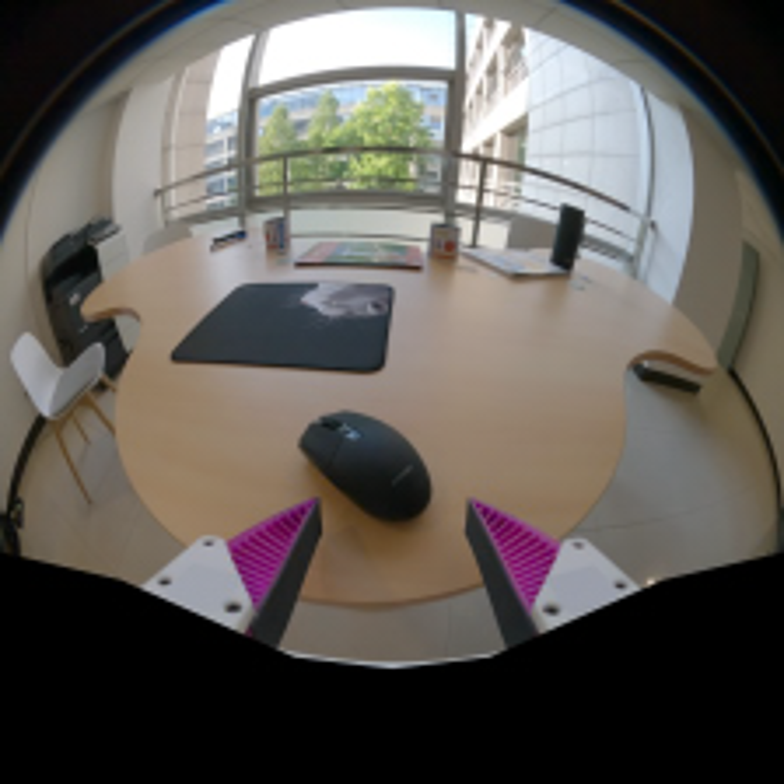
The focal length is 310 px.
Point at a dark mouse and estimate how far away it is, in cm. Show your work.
Location: (365, 460)
Endpoints: (343, 489), (398, 434)
Apparent span = √((398 − 343)² + (489 − 434)²) = 78 px
Actual span ≈ 5.4 cm
Depth = focal length × actual span / apparent span = 310 × 5.4 / 78 = 21.5 cm
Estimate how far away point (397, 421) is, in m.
0.277
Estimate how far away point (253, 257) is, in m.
0.673
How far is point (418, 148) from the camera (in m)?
1.457
